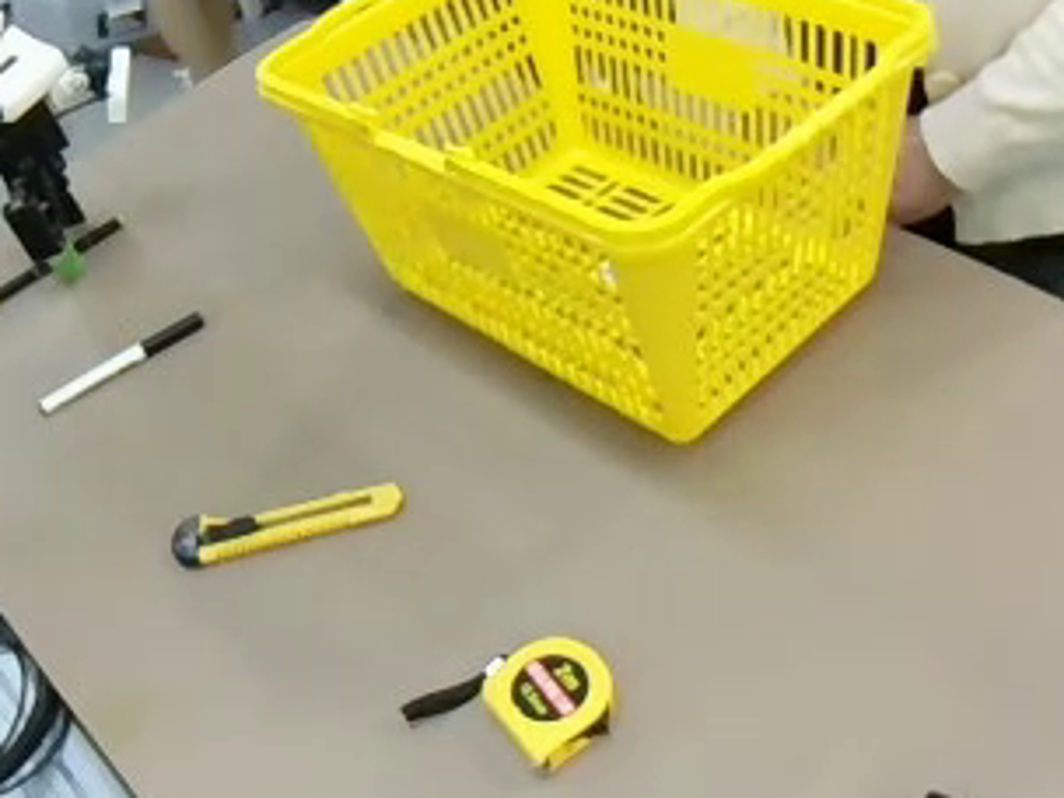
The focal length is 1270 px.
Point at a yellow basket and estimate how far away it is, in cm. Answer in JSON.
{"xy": [607, 141], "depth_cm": 91.1}
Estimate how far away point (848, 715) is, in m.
0.587
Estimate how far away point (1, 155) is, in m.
0.896
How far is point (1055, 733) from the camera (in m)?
0.550
